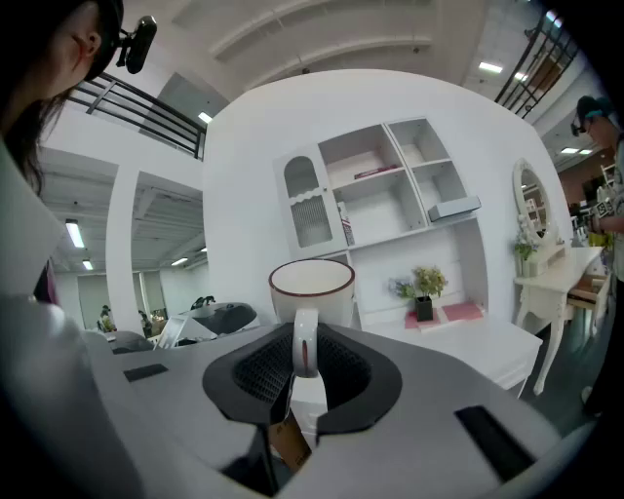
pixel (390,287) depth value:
751 millimeters.
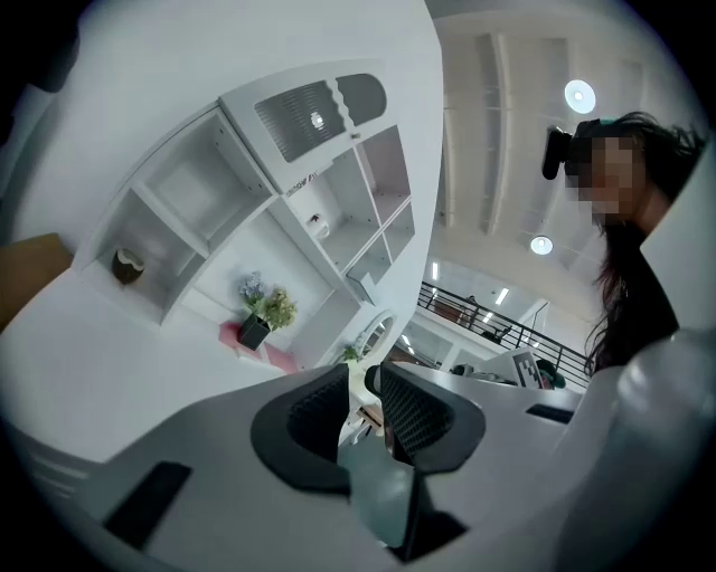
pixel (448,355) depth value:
3689 millimeters.
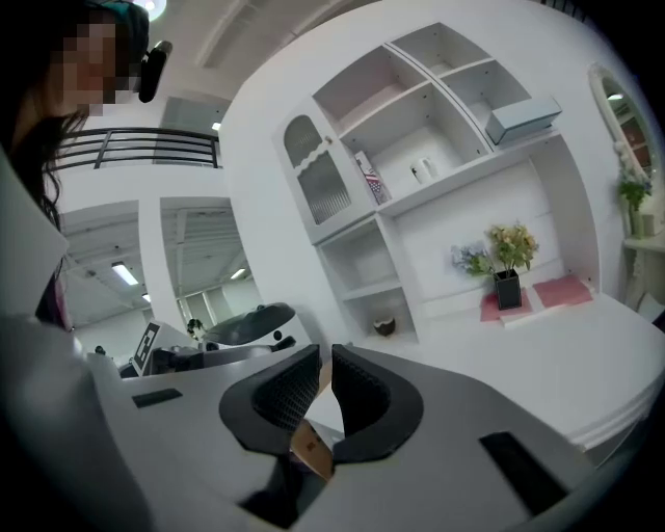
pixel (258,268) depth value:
1483 millimeters.
